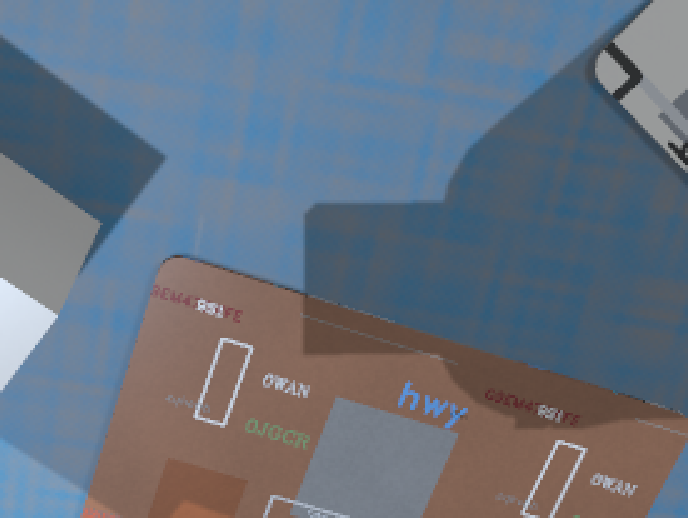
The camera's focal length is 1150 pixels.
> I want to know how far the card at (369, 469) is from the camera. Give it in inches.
7.1
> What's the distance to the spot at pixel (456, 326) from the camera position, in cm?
17.3
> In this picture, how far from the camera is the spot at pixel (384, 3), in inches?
6.1
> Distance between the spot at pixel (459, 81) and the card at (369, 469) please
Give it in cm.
6.2
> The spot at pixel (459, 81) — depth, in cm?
16.0
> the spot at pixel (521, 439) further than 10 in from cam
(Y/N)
N
